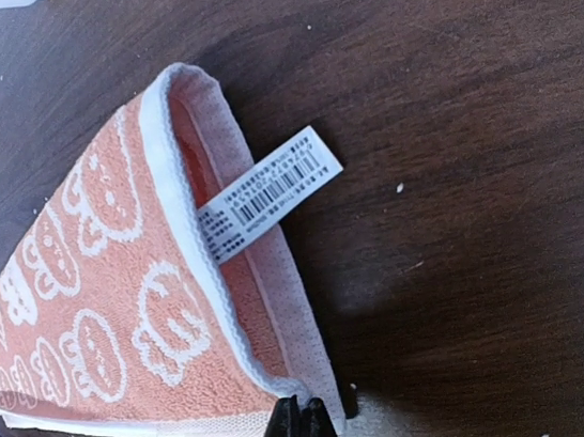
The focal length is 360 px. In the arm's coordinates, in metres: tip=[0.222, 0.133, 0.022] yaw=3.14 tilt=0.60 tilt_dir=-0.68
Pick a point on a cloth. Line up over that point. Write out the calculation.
Cloth: at (112, 332)
Going straight down, the gripper lands at: (324, 389)
Gap right in the picture ≈ -0.088 m
Gap up in the picture ≈ 0.007 m
Picture right, in the arm's axes = (cos(yaw), sin(yaw)) = (cos(3.14), sin(3.14)) = (-1.000, 0.002)
Picture up, in the arm's axes = (-sin(yaw), cos(yaw)) = (-0.002, -1.000)
Move = gap right * picture right + gap up * picture up = -0.088 * (-1.000, 0.002) + 0.007 * (-0.002, -1.000) = (0.088, -0.007) m
New position = tip + move = (0.222, 0.133) + (0.088, -0.007) = (0.310, 0.126) m
Distance to move = sqrt(0.088^2 + (-0.007)^2) = 0.088 m
Already lined up (within 0.02 m)? 0.088 >= 0.02, so no
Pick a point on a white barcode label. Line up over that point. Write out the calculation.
White barcode label: at (301, 167)
Going straight down, the gripper lands at: (324, 389)
Gap right in the picture ≈ -0.002 m
Gap up in the picture ≈ 0.068 m
Picture right, in the arm's axes = (cos(yaw), sin(yaw)) = (cos(3.14), sin(3.14)) = (-1.000, 0.002)
Picture up, in the arm's axes = (-sin(yaw), cos(yaw)) = (-0.002, -1.000)
Move = gap right * picture right + gap up * picture up = -0.002 * (-1.000, 0.002) + 0.068 * (-0.002, -1.000) = (0.002, -0.068) m
New position = tip + move = (0.222, 0.133) + (0.002, -0.068) = (0.224, 0.065) m
Distance to move = sqrt(0.002^2 + (-0.068)^2) = 0.068 m
Already lined up (within 0.02 m)? 0.068 >= 0.02, so no
